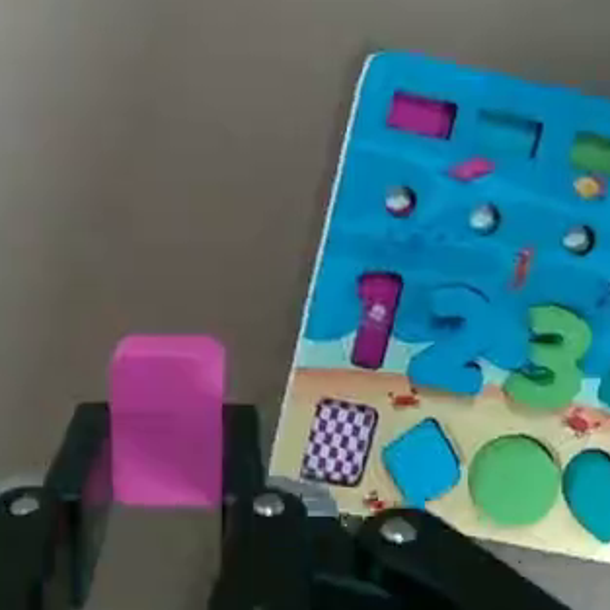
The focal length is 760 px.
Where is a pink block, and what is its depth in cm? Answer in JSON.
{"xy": [164, 375], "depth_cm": 14.8}
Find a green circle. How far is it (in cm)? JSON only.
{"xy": [515, 476], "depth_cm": 29.4}
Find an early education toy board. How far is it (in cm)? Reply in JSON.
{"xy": [564, 343], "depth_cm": 28.6}
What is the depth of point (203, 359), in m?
0.148
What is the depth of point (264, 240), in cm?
28.8
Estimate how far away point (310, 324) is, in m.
0.289
